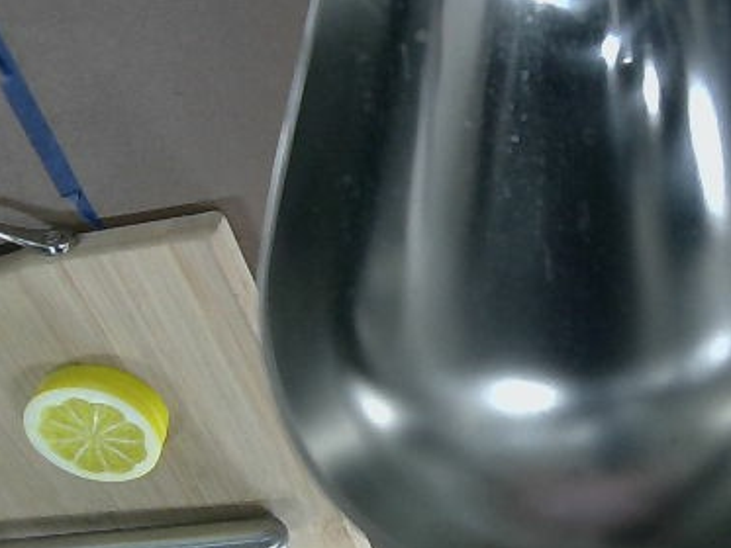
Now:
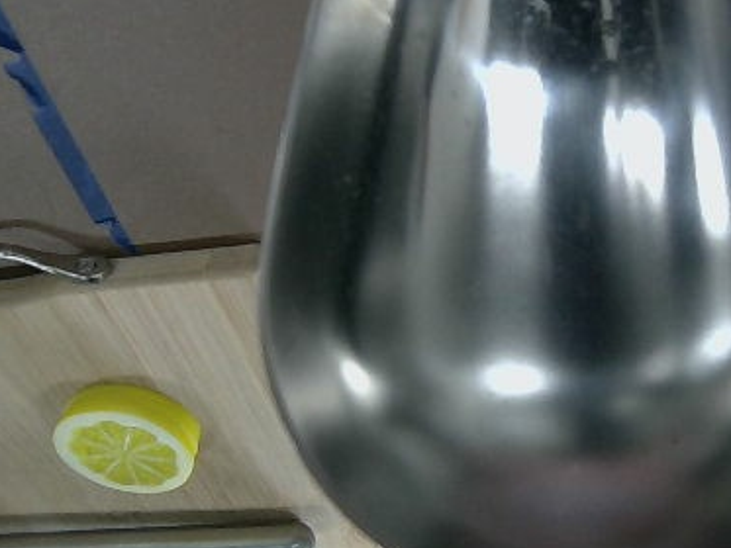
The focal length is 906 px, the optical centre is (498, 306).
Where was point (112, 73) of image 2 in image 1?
[73, 37]
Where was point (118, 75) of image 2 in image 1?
[78, 39]
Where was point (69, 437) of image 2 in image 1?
[38, 419]
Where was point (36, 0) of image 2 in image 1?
out of view
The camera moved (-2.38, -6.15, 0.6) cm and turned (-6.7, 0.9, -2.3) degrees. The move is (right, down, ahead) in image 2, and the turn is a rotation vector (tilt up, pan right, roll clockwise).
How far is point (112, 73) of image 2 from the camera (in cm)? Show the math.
Match in image 1: (73, 37)
Lens distortion: small
With the camera's turn undone = (73, 37) rotated by (6.7, -0.9, 2.3) degrees = (50, -104)
Shift in y = -104 - 73 = -177 px
Pixels from centre = -104 - 306 = -410 px
Depth = (focal length × move down - pixels from centre × move ahead) / shift = (906 × (-6.15) - (-410) × 0.6) / (-177) = (-5571.9 - (-246)) / (-177) = -5325.9 / (-177) = 30.1 cm
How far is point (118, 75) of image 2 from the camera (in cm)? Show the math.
Match in image 1: (78, 39)
Lens distortion: small
With the camera's turn undone = (78, 39) rotated by (6.7, -0.9, 2.3) degrees = (55, -102)
Shift in y = -102 - 75 = -177 px
Pixels from centre = -102 - 306 = -408 px
Depth = (focal length × move down - pixels from centre × move ahead) / shift = (906 × (-6.15) - (-408) × 0.6) / (-177) = (-5571.9 - (-244.8)) / (-177) = -5327.1 / (-177) = 30.1 cm
